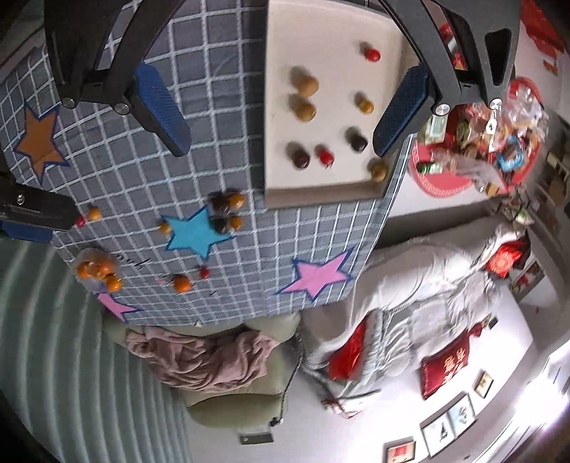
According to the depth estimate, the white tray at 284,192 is 0.343 m from the camera.
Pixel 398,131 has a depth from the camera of 0.081 m.
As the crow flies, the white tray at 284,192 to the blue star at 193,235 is 0.178 m.
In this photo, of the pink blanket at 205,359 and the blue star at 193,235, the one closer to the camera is the blue star.
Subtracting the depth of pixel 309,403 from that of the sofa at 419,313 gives 0.208 m.
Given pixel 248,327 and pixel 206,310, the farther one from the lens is pixel 248,327.
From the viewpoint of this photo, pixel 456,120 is 0.446 m away.
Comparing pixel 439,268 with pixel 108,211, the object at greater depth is pixel 439,268.
